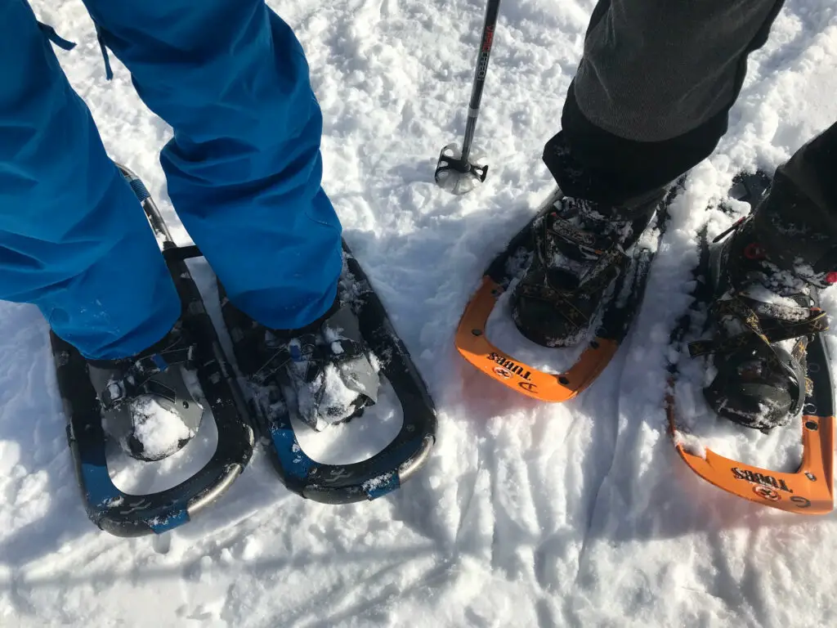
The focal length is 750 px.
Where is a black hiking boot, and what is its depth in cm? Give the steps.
Pixel: (759, 329)
Edge pixels: (753, 214), (763, 430)
Size in the image = sqrt((763 - 753)^2 + (430 - 214)^2) = 216 px
Physical size: about 25.3 cm
Depth = focal length * physical size / size in the image = 750 * 25.3 / 216 = 87.8 cm
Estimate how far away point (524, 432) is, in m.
0.91
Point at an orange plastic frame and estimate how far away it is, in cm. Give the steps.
Pixel: (517, 369)
Edge pixels: (460, 325), (589, 383)
Size in the image = sqrt((589 - 460)^2 + (383 - 325)^2) = 141 px
Physical size: about 17.3 cm
Depth = focal length * physical size / size in the image = 750 * 17.3 / 141 = 92.0 cm
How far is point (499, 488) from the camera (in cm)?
87.1
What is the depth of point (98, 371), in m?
0.88
